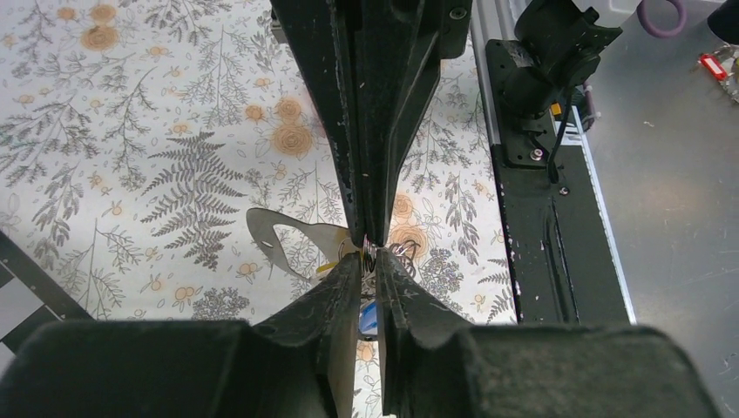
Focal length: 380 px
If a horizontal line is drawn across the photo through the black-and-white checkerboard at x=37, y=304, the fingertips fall above it.
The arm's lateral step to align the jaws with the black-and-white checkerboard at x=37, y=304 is 272 mm to the left.
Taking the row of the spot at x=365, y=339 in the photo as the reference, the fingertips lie above it.
